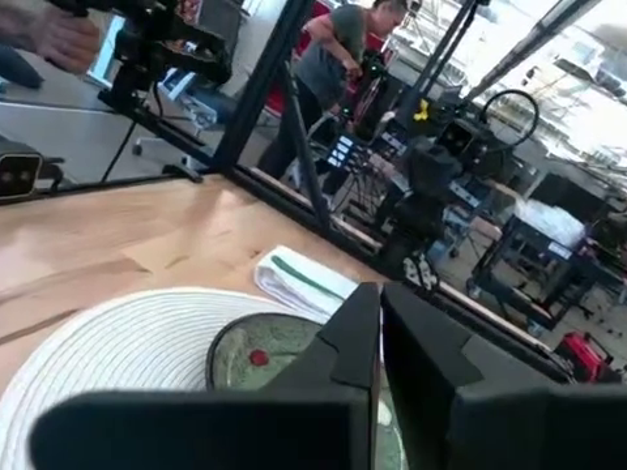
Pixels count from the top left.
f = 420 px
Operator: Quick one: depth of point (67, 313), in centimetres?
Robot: Looks like 32.2 cm.
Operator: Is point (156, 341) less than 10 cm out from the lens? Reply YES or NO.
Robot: NO
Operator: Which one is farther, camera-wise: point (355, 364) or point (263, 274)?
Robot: Point (263, 274), by depth.
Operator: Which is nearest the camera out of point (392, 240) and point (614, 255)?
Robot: Should be point (392, 240).
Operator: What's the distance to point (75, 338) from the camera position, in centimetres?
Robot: Roughly 30.1 cm from the viewpoint.
